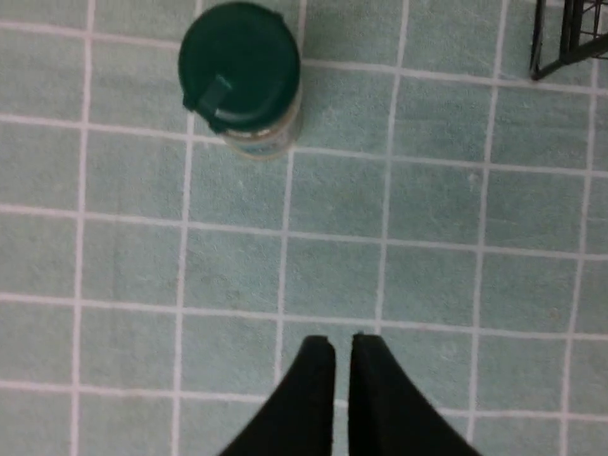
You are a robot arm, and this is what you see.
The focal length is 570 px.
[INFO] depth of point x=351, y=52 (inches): 10.8
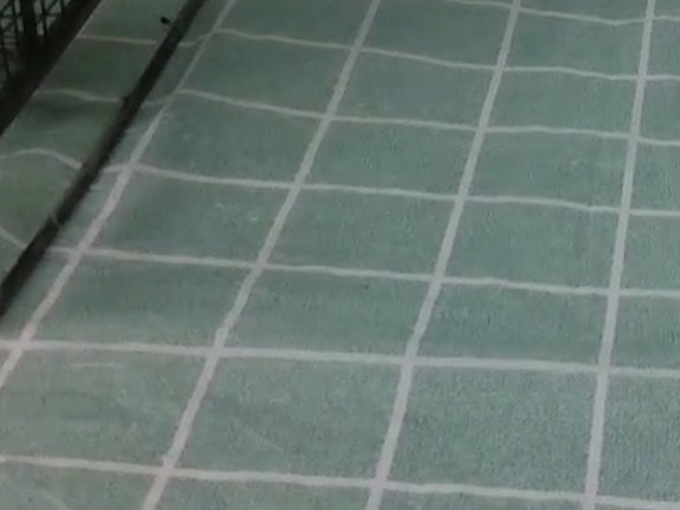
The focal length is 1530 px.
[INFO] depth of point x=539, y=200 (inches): 17.4
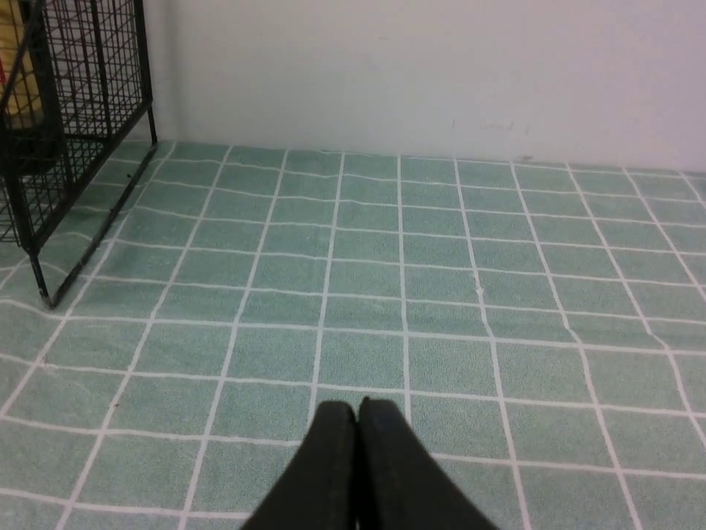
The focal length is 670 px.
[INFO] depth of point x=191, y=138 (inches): 22.8
